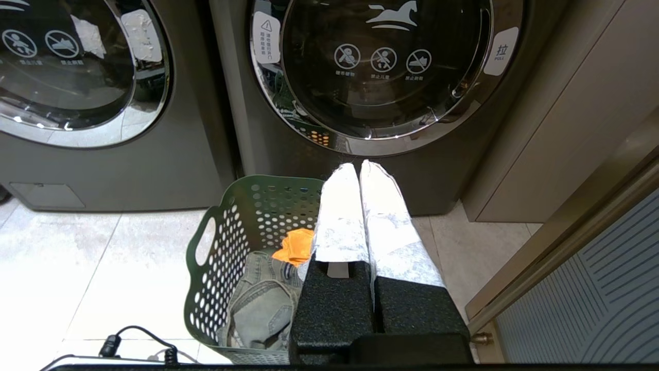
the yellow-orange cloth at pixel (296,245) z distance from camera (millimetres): 862
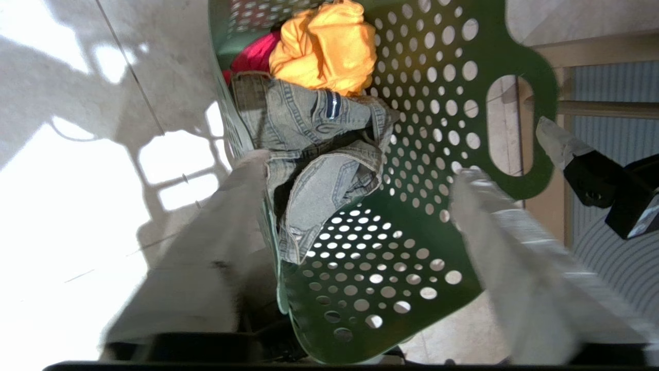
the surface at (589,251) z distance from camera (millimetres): 734
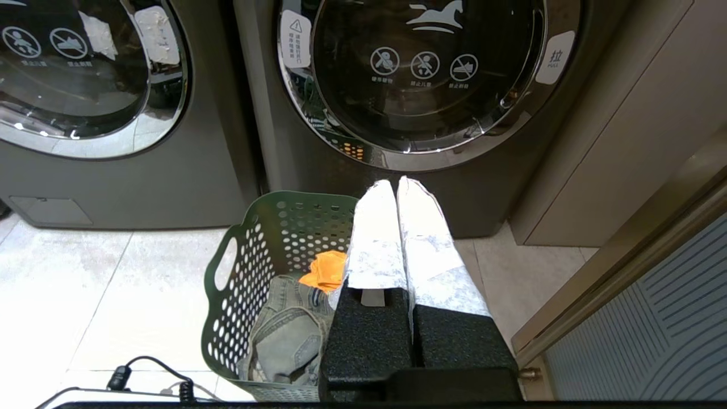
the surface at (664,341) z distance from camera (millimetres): 500
